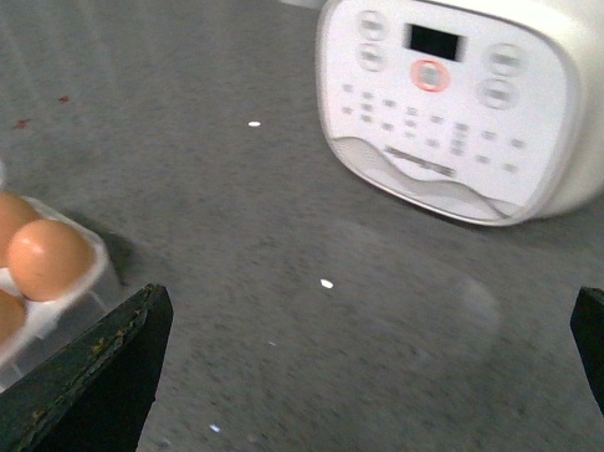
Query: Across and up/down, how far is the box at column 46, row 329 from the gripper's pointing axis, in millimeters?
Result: Left: 156 mm, then down: 126 mm.
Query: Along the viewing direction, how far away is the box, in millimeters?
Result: Approx. 262 mm.
